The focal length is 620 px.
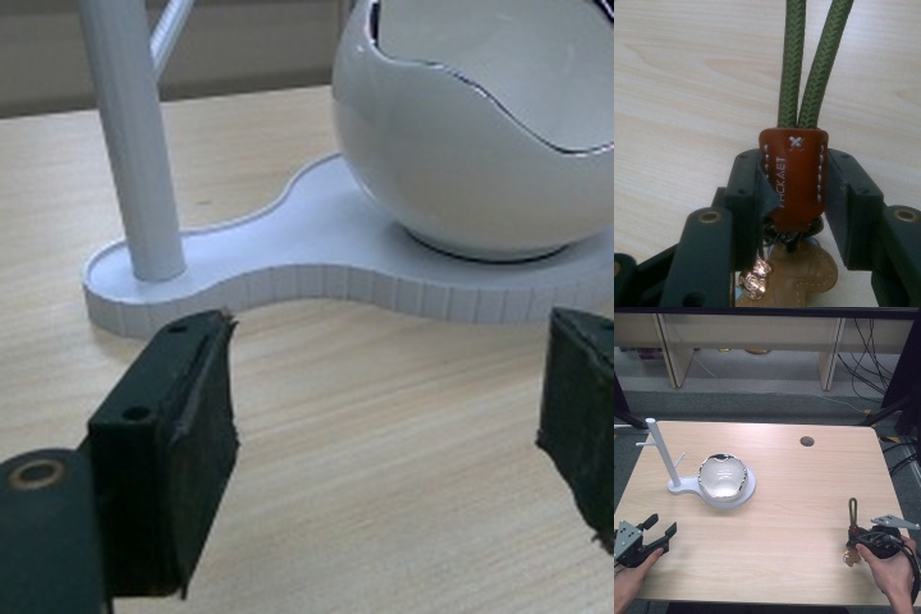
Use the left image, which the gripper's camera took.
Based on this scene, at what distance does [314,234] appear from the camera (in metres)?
0.263

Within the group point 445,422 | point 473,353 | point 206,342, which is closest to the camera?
point 206,342

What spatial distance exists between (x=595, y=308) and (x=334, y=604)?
0.530 ft

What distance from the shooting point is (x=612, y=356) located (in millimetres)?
83

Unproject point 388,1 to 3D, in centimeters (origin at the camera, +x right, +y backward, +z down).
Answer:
(3.1, -23.6, -11.8)

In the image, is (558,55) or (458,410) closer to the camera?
(458,410)

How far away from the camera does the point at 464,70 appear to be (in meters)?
0.280

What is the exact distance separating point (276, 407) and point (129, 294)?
2.94 inches

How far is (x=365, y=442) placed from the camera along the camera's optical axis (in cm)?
18.2

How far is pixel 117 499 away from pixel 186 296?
0.524 feet

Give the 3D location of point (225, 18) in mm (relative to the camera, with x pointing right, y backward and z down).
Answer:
(-194, -1502, -697)

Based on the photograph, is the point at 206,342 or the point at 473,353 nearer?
the point at 206,342

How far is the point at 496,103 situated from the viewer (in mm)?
184

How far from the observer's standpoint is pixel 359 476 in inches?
6.75

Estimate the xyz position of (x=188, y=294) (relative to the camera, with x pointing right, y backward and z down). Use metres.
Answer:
(-0.043, -0.229, -0.005)

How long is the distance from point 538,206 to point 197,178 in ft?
0.696

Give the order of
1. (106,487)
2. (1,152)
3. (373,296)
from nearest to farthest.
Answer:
(106,487)
(373,296)
(1,152)

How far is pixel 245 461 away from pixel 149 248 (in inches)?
3.69

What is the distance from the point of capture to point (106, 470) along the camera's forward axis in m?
0.071

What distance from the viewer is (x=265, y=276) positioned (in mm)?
242

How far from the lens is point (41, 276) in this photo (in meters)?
0.266

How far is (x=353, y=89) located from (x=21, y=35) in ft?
4.665

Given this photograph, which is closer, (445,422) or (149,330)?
(445,422)
